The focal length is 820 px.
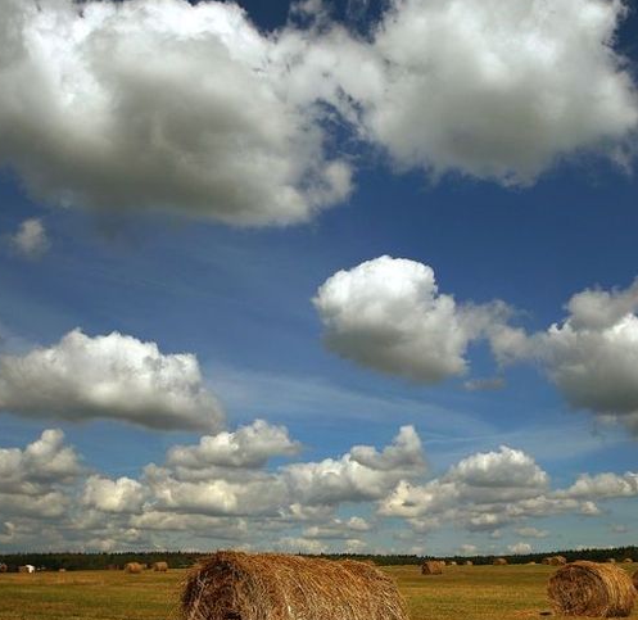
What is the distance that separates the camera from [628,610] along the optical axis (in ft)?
82.8

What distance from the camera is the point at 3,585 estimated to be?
48.8 metres

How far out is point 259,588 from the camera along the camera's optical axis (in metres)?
10.3

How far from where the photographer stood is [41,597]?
116ft

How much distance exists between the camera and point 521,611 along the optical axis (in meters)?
26.3

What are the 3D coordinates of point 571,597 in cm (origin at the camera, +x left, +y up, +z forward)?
(-850, -971, 2613)

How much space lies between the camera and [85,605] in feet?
97.6

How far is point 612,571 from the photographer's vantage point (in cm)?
2636

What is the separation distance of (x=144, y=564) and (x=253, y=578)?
2809 inches

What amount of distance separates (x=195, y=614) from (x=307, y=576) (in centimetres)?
171

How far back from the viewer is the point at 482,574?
2537 inches

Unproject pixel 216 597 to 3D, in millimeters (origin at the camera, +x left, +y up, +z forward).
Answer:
(1397, -3934, 10958)

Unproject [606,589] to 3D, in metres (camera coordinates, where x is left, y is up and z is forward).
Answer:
(-9.39, -9.17, 25.31)

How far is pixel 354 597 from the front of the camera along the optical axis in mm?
10672
